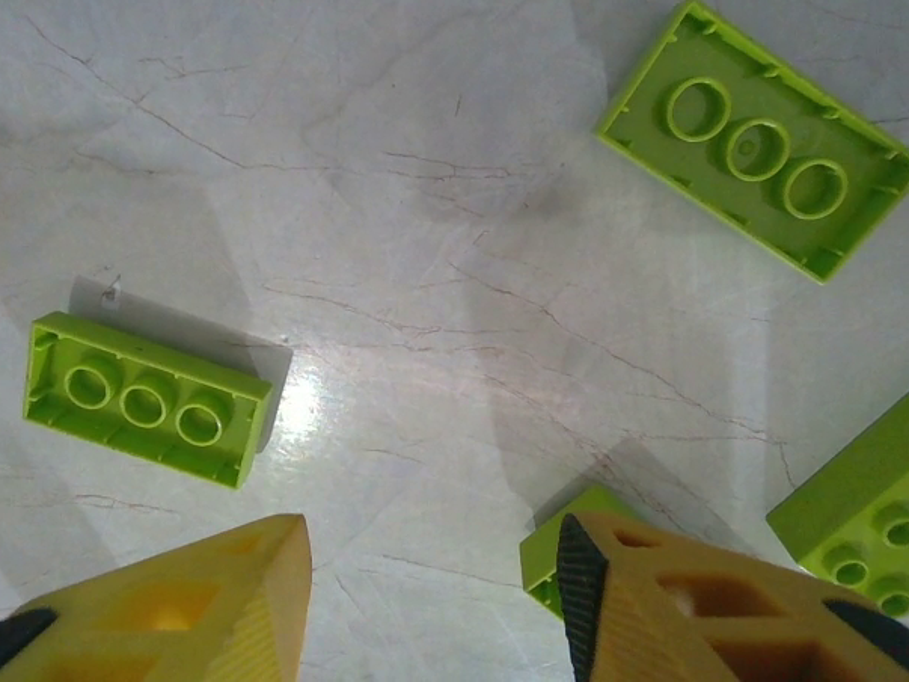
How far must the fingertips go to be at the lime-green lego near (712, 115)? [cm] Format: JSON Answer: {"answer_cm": 10.7}
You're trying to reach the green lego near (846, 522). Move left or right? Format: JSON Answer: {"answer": "right"}
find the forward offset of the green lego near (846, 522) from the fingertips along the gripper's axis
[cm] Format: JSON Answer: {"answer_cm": 4.5}
